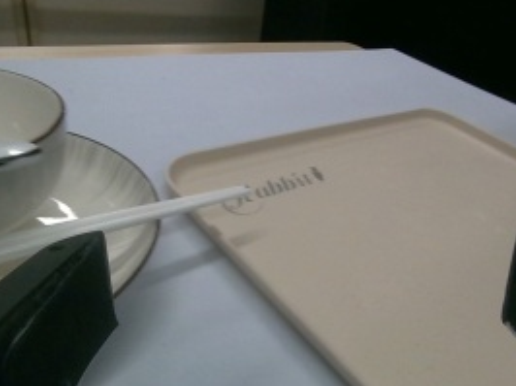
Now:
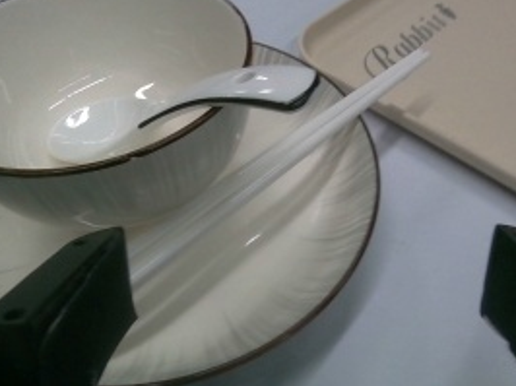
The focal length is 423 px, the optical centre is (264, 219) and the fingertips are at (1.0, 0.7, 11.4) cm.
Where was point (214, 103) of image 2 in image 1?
out of view
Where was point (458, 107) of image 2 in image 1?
[283, 247]
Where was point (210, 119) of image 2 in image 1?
out of view
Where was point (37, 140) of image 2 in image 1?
out of view
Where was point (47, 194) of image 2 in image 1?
out of view
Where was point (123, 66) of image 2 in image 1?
out of view
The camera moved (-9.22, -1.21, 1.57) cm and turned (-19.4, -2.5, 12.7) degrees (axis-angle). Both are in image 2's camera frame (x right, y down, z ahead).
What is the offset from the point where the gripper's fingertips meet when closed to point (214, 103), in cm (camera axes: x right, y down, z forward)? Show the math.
Match in image 1: out of view, so can't triangulate
Estimated depth ≈ 12.2 cm
Right of the camera = (x − centre x) × depth ÷ focal length = (214 − 264) × 12.2 ÷ 423 = -1.4 cm
Down from the camera = (y − centre y) × depth ÷ focal length = (103 − 219) × 12.2 ÷ 423 = -3.3 cm
From the fingertips = (right, down, depth) − fingertips = (-1.4, -3.3, 12.2) − (1.0, 0.7, 11.4) = (-2.4, -4.0, 0.8) cm
Between the fingers? no
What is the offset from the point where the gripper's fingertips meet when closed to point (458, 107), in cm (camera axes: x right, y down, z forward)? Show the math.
Match in image 1: (283, 247)
Lens distortion: small
Corrected for the turn = (283, 247) rotated by (19.4, 2.5, -12.7) degrees = (292, 95)
Parallax in x = 292 − 458 = -166 px
Pixels from centre = 292 − 264 = 28 px
Depth = (focal length × move right − pixels from centre × move ahead) ÷ parallax = (423 × (-9.22) − 28 × 1.57) ÷ (-166) = (-3900.06 − 43.96) ÷ (-166) = -3944.02 ÷ (-166) = 23.8 cm
Right of the camera = (x − centre x) × depth ÷ focal length = (458 − 264) × 23.8 ÷ 423 = 10.9 cm
Down from the camera = (y − centre y) × depth ÷ focal length = (107 − 219) × 23.8 ÷ 423 = -6.3 cm
From the fingertips = (right, down, depth) − fingertips = (10.9, -6.3, 23.8) − (1.0, 0.7, 11.4) = (9.9, -7.0, 12.4) cm
Between the fingers? no
